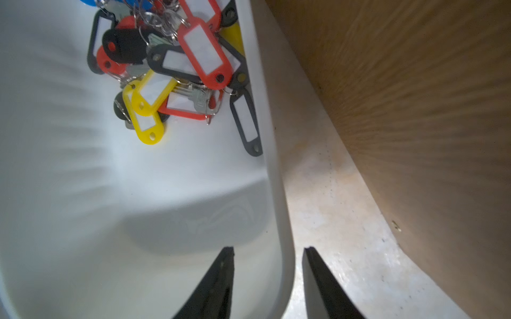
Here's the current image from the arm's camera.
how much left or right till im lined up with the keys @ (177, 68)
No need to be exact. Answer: 6 centimeters to the left
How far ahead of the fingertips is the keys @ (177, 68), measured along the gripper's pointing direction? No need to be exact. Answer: roughly 7 centimeters
